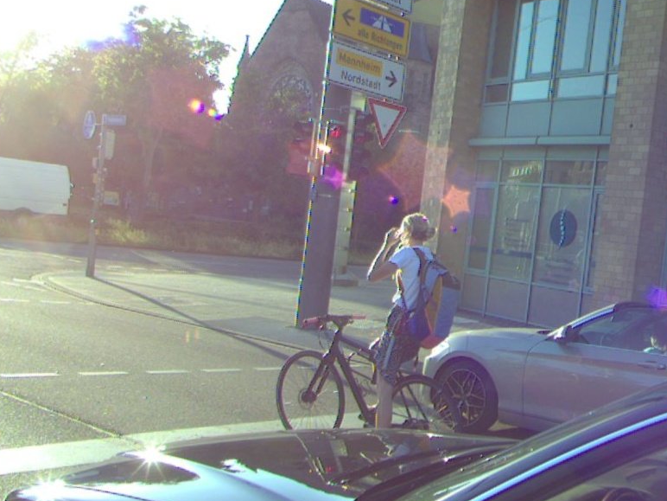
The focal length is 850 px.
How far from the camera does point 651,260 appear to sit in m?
13.8

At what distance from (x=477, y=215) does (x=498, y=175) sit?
102 cm

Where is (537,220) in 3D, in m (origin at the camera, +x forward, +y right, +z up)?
(16.61, 4.07, 0.60)

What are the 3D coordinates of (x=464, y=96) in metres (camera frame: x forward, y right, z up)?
(18.38, 2.85, 3.22)

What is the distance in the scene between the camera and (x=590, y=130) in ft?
51.3

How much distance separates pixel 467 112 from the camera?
18.4 meters

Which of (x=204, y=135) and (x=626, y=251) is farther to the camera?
(x=204, y=135)

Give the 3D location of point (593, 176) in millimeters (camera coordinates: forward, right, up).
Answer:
(18780, 5915, 1633)

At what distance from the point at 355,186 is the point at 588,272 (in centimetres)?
947

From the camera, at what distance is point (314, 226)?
72725 mm

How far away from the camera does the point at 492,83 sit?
18364 mm

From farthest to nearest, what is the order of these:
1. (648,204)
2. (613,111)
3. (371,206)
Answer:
1. (371,206)
2. (613,111)
3. (648,204)

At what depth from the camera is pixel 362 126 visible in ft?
77.8

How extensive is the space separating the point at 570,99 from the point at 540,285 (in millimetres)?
5023

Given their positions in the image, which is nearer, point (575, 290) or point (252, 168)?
point (575, 290)

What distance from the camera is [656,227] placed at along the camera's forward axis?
13786 millimetres

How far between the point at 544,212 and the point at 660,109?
364 cm

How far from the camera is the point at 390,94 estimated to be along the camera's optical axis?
14.1 m

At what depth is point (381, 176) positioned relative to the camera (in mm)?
62711

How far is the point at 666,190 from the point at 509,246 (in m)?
4.23

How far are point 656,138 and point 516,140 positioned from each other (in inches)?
151

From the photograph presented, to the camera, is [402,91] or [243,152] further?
[243,152]

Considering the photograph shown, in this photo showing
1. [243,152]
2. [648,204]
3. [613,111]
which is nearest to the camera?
[648,204]
